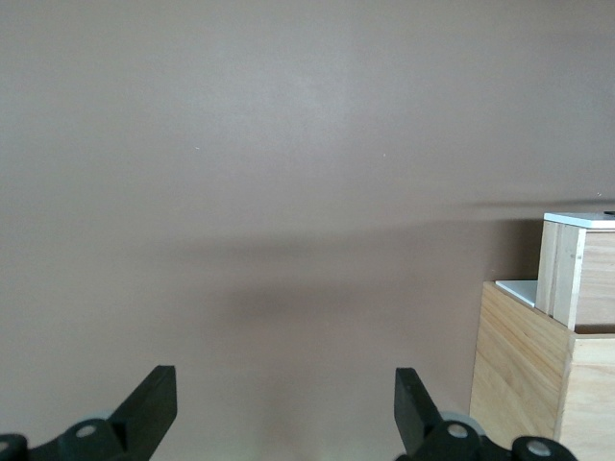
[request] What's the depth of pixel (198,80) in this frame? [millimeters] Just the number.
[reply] 527
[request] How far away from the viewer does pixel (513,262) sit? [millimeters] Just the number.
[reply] 610
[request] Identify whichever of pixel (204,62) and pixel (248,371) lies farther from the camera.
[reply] pixel (248,371)
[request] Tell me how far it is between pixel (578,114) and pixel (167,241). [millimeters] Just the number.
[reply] 662
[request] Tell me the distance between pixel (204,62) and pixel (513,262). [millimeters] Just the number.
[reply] 571
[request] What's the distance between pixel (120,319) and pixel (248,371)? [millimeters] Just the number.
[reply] 224
